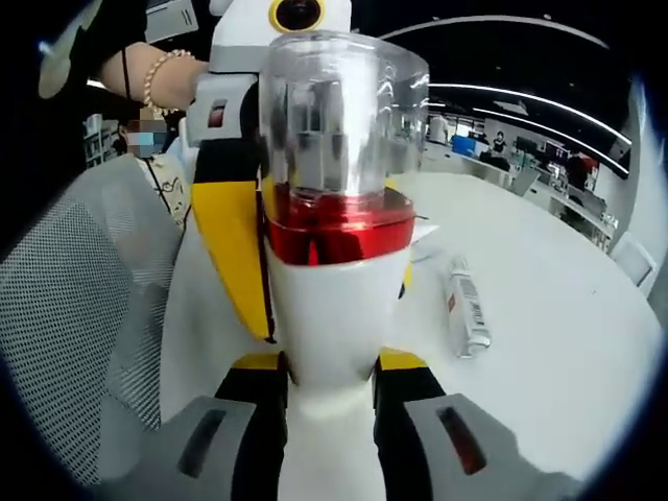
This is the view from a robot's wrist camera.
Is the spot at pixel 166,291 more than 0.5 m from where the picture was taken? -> No
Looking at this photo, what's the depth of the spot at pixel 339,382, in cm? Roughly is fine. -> Around 8 cm
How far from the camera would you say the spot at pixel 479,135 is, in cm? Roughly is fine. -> Around 422 cm
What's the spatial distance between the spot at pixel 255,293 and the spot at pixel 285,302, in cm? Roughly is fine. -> Around 2 cm
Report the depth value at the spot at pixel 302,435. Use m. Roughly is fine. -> Around 0.10 m
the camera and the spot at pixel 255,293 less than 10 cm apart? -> Yes
